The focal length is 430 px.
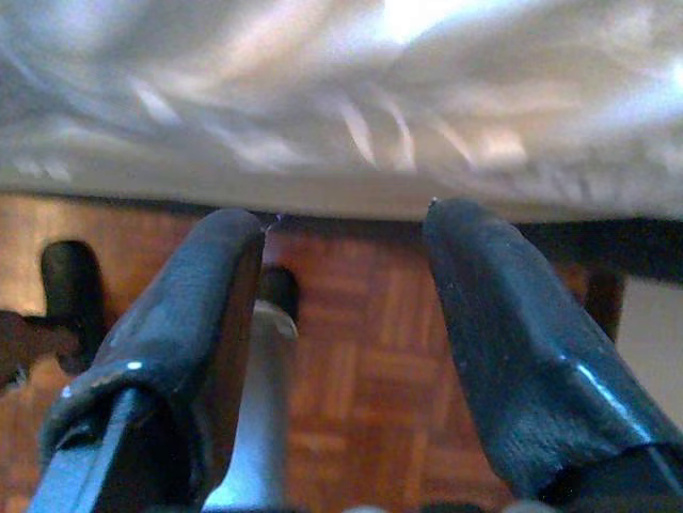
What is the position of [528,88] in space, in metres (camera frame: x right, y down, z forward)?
(0.059, -0.052, 0.134)

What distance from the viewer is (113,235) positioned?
2.097 ft

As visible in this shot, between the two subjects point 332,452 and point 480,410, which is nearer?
point 480,410

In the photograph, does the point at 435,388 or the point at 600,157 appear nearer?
the point at 600,157

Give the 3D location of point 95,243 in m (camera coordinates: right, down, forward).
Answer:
(-0.366, -0.017, 0.636)

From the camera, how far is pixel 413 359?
0.720 meters

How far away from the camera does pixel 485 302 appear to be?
6.7cm

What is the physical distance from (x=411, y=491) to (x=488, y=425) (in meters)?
0.773

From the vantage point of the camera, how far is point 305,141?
0.548 ft

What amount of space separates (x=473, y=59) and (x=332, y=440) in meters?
0.704

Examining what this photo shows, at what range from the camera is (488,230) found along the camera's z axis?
2.92 inches

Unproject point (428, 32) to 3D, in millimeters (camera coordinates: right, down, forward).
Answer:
(23, -58, 112)

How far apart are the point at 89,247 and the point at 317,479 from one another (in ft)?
1.704

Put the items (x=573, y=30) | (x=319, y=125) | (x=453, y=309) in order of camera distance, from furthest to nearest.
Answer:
1. (x=319, y=125)
2. (x=573, y=30)
3. (x=453, y=309)

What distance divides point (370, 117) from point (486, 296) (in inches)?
3.96

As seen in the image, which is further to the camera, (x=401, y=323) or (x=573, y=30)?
(x=401, y=323)

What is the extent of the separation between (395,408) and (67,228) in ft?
1.919

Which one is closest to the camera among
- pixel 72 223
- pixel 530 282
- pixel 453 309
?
pixel 530 282

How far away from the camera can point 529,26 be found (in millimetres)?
110

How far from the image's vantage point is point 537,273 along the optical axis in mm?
66

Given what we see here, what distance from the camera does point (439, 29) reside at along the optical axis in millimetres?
111

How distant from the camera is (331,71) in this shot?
0.126 metres
